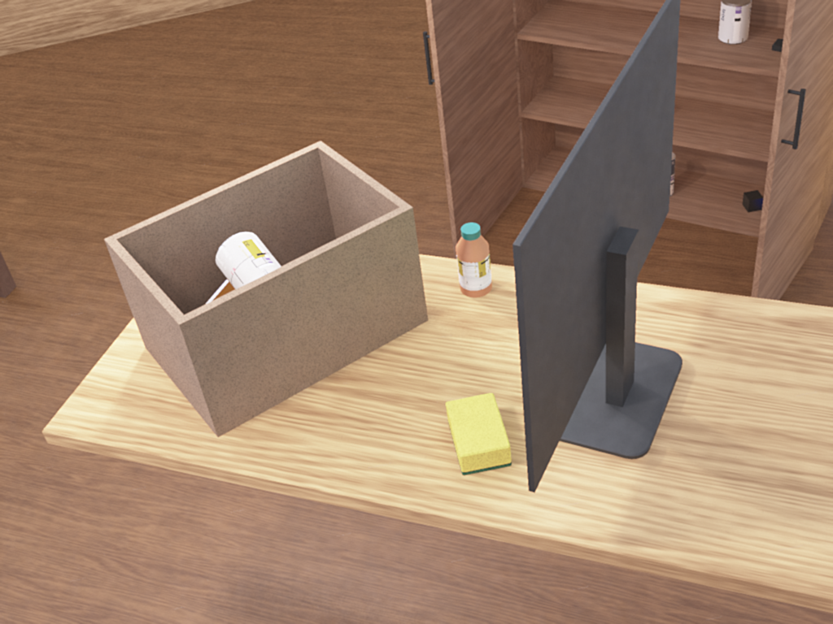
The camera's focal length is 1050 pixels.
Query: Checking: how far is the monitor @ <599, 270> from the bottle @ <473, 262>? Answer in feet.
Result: around 1.2 ft
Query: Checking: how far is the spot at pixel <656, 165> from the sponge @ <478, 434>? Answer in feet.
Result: around 1.5 ft
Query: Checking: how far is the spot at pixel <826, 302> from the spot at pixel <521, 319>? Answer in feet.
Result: around 6.2 ft
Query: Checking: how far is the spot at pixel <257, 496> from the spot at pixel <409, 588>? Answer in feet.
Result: around 1.5 ft
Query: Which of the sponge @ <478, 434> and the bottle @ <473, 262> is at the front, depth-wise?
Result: the sponge
